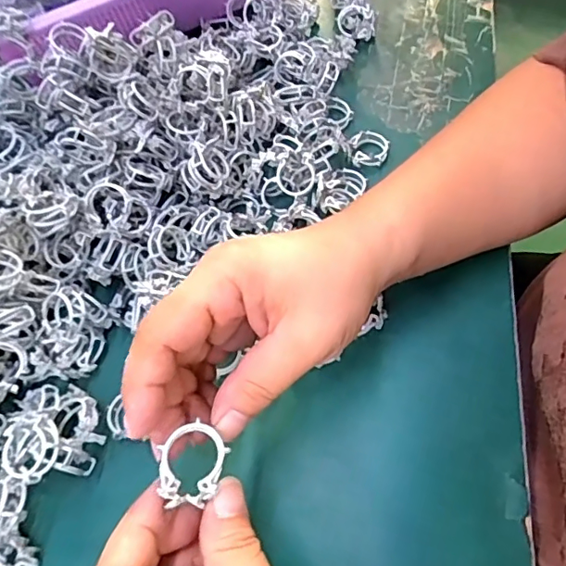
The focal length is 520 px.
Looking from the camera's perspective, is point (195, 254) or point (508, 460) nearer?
point (508, 460)

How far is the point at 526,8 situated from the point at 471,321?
1526mm

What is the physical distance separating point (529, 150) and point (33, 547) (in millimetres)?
327

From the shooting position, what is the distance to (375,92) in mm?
375

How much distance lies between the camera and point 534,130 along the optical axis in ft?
0.873

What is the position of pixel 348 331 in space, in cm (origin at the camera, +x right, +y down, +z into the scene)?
(2.9, 2.0, 22.1)

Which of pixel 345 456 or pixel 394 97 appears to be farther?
pixel 394 97

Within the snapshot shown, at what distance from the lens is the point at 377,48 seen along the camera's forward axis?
15.40 inches

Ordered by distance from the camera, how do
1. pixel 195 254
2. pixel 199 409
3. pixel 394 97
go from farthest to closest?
pixel 394 97
pixel 195 254
pixel 199 409

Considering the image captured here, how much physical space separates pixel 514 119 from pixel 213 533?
0.252 metres

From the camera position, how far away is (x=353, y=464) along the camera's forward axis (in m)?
0.281

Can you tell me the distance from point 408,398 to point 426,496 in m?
0.050

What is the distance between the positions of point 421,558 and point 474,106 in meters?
0.247

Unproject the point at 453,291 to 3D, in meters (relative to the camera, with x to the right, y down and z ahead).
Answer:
(0.105, 0.005, 0.305)

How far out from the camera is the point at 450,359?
0.293 metres

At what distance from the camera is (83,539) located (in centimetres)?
28.8

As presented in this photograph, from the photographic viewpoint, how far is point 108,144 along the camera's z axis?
315mm

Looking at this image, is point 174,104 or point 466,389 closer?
point 466,389

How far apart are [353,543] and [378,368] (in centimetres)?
8.9

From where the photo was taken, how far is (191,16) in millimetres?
402

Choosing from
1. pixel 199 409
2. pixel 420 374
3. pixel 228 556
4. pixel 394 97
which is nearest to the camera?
pixel 228 556

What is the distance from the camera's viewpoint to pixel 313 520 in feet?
0.893

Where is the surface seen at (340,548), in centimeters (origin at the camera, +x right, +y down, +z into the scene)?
(3.1, 13.1, 26.6)
